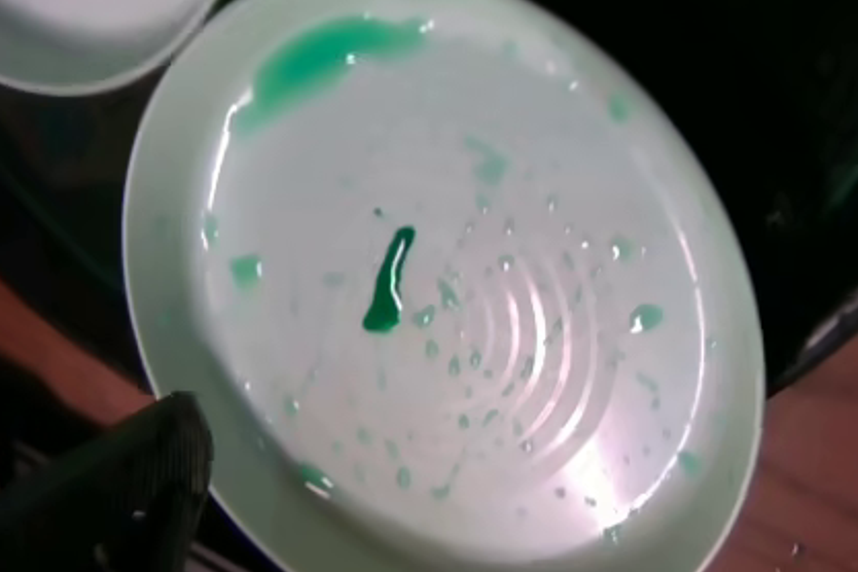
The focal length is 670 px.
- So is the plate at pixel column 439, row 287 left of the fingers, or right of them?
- Left
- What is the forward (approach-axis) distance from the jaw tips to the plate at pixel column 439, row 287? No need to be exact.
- 3 inches
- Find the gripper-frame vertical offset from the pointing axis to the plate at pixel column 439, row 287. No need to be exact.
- Down: 1 inch
